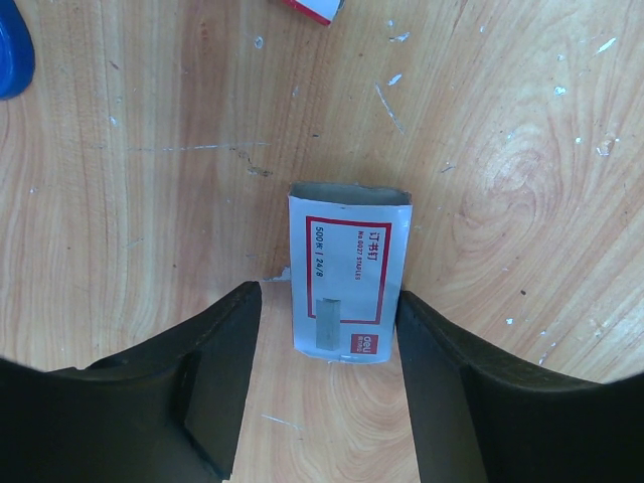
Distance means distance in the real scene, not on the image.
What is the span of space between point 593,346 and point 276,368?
5.21 inches

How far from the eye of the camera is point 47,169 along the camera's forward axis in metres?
0.142

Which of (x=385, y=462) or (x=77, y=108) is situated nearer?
(x=77, y=108)

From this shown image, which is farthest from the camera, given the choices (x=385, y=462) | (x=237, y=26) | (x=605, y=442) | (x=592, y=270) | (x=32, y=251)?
(x=385, y=462)

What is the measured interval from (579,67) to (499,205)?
4.3 centimetres

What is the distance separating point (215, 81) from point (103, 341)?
0.140m

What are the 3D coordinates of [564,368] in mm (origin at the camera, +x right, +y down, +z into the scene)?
(97, 51, 160)

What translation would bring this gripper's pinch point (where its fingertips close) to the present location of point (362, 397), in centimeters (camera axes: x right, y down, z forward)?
(1.7, 5.4, 3.6)

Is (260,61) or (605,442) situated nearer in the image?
(605,442)

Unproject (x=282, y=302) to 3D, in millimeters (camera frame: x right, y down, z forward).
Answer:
(-19, 23, 161)

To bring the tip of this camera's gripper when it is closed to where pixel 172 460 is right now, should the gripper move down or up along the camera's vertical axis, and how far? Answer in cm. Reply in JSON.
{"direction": "down", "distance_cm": 2.2}

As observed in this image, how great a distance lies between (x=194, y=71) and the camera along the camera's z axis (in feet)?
0.386

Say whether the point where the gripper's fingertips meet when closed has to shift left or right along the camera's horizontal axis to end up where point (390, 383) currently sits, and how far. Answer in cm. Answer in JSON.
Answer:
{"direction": "right", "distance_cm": 2.9}

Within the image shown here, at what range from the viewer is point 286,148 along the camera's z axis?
0.127 metres

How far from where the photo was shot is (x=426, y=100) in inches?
4.48

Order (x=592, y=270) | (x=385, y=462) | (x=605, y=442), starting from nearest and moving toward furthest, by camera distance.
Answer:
(x=605, y=442), (x=592, y=270), (x=385, y=462)

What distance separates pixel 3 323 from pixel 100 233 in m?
0.088

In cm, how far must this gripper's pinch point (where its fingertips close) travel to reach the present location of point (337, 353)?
2.4

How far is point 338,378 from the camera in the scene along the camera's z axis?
180 mm

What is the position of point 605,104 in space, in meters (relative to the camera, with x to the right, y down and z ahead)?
(0.077, -0.039, 0.108)

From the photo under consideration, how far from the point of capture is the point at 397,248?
125mm

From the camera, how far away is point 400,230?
4.79 inches

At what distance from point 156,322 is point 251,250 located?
6.4 cm

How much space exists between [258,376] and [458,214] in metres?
0.120

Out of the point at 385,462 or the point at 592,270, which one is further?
the point at 385,462

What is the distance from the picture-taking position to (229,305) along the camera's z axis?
4.61 inches

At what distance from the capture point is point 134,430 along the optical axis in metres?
0.058
